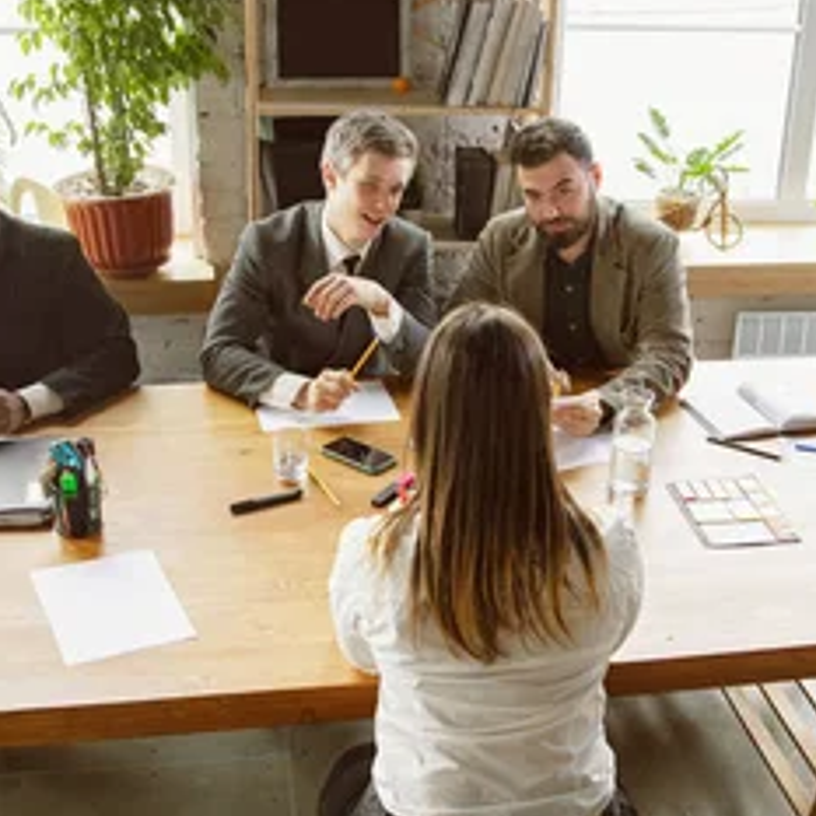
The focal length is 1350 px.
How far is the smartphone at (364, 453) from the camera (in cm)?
255.3
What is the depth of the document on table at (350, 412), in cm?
273.0
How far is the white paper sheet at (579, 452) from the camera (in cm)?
260.0
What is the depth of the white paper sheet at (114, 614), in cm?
207.2
